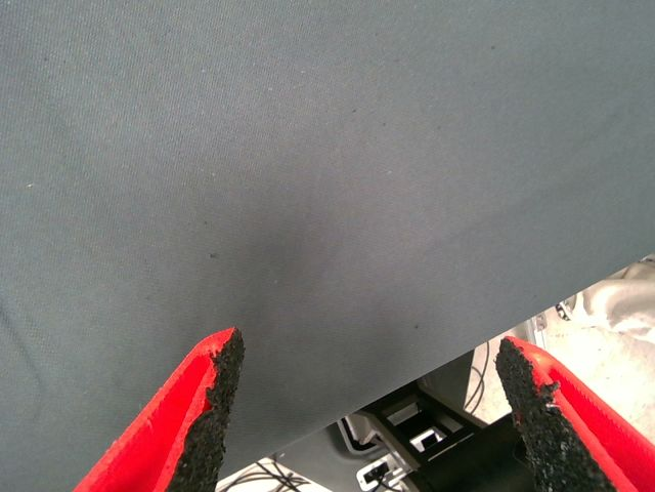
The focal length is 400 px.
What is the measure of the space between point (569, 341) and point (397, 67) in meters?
1.505

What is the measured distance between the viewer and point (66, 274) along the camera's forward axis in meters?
0.132

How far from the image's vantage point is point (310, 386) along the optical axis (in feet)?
0.543

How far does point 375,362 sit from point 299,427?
4.2 centimetres

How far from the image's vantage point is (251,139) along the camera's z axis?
0.468 feet

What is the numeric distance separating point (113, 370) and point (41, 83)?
0.097 meters

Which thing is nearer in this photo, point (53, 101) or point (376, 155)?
point (53, 101)

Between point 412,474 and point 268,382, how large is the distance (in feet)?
1.187

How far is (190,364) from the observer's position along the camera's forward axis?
0.080 m

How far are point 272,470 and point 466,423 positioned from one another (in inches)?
19.41

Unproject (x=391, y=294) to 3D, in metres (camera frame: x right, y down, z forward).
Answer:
(0.024, 0.019, 0.169)

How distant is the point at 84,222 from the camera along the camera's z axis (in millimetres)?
131

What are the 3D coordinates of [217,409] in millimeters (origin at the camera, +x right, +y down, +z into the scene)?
(-23, 32, 78)

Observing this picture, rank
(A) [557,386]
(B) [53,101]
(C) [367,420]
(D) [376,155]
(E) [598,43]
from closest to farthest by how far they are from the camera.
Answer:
1. (A) [557,386]
2. (B) [53,101]
3. (D) [376,155]
4. (E) [598,43]
5. (C) [367,420]

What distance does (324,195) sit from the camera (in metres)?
0.154

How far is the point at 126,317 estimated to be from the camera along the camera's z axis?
140mm

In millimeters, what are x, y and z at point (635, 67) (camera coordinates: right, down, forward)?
(143, -87, 187)

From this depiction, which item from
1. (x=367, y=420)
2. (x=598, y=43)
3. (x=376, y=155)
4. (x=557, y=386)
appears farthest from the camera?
(x=367, y=420)

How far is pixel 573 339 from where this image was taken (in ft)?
4.513

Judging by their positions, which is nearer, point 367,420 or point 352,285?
point 352,285

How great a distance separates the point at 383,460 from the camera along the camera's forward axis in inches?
34.19

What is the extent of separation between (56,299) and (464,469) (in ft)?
1.392
